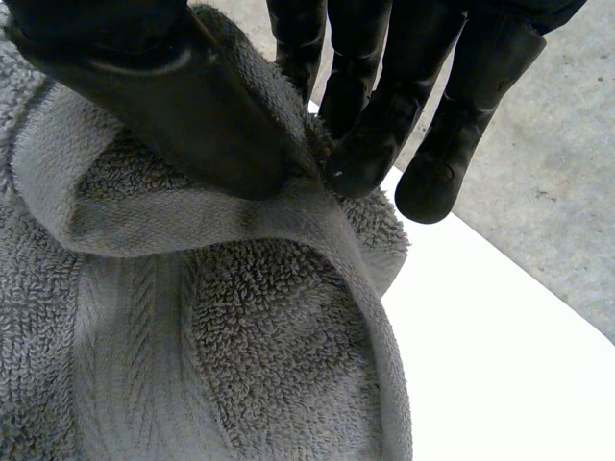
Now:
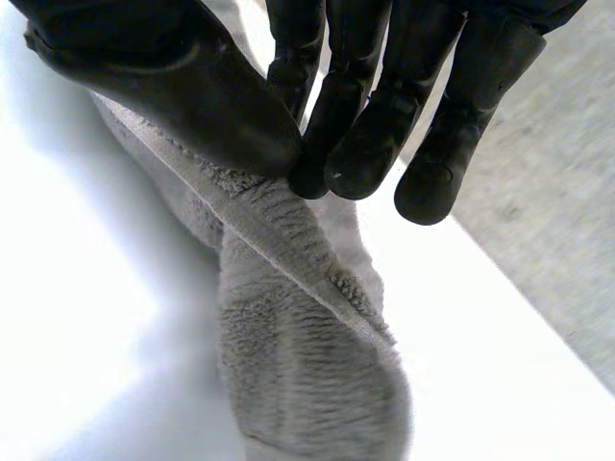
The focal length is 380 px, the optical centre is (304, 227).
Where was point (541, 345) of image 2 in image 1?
[466, 242]
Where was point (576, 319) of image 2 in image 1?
[491, 216]
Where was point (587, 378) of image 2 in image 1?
[508, 264]
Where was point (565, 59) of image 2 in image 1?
out of view
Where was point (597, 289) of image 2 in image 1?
[503, 185]
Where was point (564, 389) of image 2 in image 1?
[490, 273]
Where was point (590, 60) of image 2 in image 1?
out of view
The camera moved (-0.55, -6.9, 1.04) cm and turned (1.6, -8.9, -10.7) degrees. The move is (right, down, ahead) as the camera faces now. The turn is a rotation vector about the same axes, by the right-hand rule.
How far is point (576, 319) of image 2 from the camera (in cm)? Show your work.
Match in image 1: (491, 216)
Lens distortion: small
Corrected for the turn = (491, 216) rotated by (-1.6, 8.9, 10.7) degrees = (569, 270)
Shift in y = 270 − 319 = -49 px
Pixels from centre = 270 − 227 = 43 px
Depth = (focal length × move down − pixels from centre × move ahead) ÷ shift = (380 × (-6.9) − 43 × 1.04) ÷ (-49) = (-2622 − 44.72) ÷ (-49) = -2666.72 ÷ (-49) = 54.4 cm
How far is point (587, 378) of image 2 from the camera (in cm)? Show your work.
Match in image 1: (508, 264)
Lens distortion: small
Corrected for the turn = (508, 264) rotated by (-1.6, 8.9, 10.7) degrees = (579, 326)
Shift in y = 326 − 378 = -52 px
Pixels from centre = 326 − 227 = 99 px
Depth = (focal length × move down − pixels from centre × move ahead) ÷ shift = (380 × (-6.9) − 99 × 1.04) ÷ (-52) = (-2622 − 102.96) ÷ (-52) = -2724.96 ÷ (-52) = 52.4 cm
